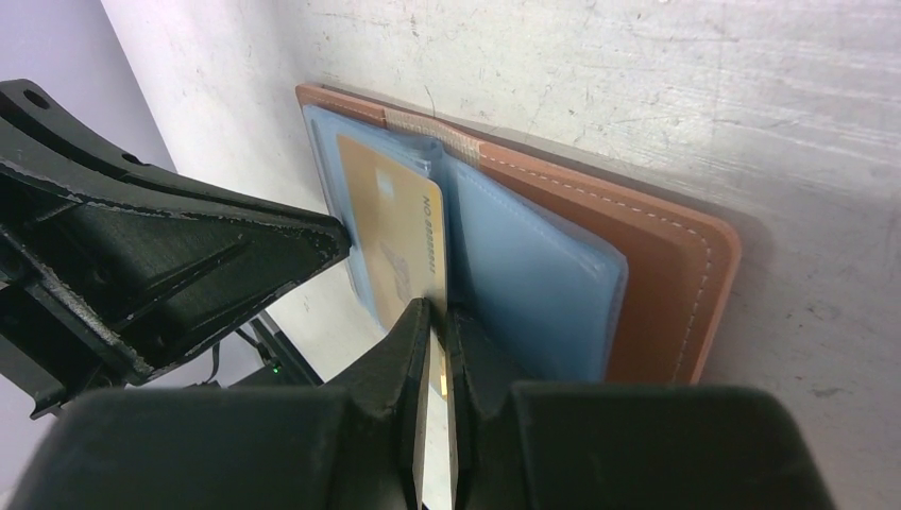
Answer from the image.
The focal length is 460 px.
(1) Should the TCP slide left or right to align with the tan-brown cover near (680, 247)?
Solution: right
